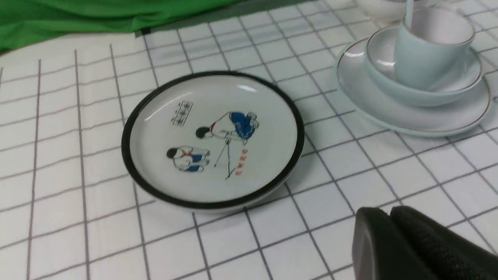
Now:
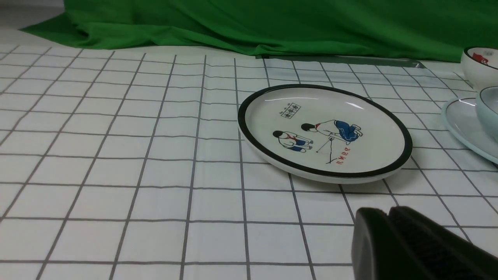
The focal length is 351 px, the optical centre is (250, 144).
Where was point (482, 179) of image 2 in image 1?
[374, 145]
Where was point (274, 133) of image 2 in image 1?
[168, 153]
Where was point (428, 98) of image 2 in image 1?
[323, 46]
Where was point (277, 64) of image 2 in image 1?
[161, 41]
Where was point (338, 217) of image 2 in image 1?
[243, 245]
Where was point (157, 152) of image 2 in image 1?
[42, 223]
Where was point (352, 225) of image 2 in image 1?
[256, 250]
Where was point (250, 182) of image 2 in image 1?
[151, 231]
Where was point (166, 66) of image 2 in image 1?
[31, 82]
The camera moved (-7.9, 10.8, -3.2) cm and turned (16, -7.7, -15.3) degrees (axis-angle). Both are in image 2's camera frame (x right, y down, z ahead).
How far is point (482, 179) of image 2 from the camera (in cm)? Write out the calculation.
Match in image 1: (374, 145)
Lens distortion: small
Corrected for the turn = (374, 145) rotated by (-16, 7.7, 15.3) degrees = (419, 292)
Parallax in y = 292 - 179 = 113 px
Pixels from centre = 292 - 144 = 148 px
Depth = (focal length * move down - pixels from centre * move ahead) / parallax = (351 * 10.8 - 148 * (-3.2)) / 113 = (3790.8 - (-473.6)) / 113 = 4264.4 / 113 = 37.7 cm
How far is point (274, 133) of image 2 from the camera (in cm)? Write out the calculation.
Match in image 1: (168, 153)
Lens distortion: small
Corrected for the turn = (168, 153) rotated by (-16, 7.7, 15.3) degrees = (201, 235)
Parallax in y = 235 - 133 = 102 px
Pixels from centre = 235 - 144 = 91 px
Depth = (focal length * move down - pixels from centre * move ahead) / parallax = (351 * 10.8 - 91 * (-3.2)) / 102 = (3790.8 - (-291.2)) / 102 = 4082 / 102 = 40.0 cm
